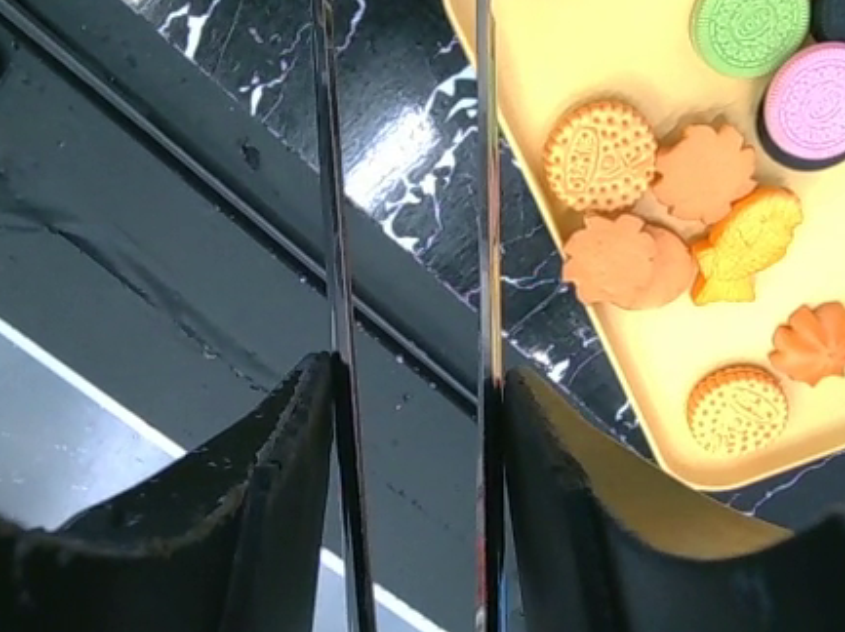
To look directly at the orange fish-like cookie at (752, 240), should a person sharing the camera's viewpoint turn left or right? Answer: Right
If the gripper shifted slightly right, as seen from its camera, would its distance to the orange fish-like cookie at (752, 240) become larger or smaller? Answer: Smaller
